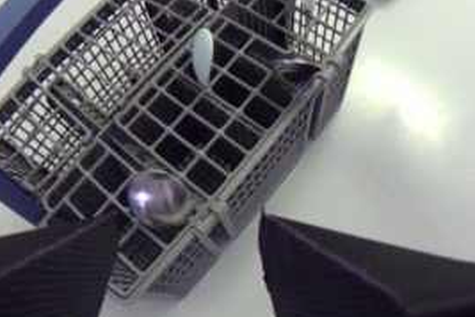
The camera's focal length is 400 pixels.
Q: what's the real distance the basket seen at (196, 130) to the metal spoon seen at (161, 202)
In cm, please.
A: 6 centimeters
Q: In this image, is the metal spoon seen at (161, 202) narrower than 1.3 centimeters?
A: Nope
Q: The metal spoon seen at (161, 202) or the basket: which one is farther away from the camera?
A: The basket
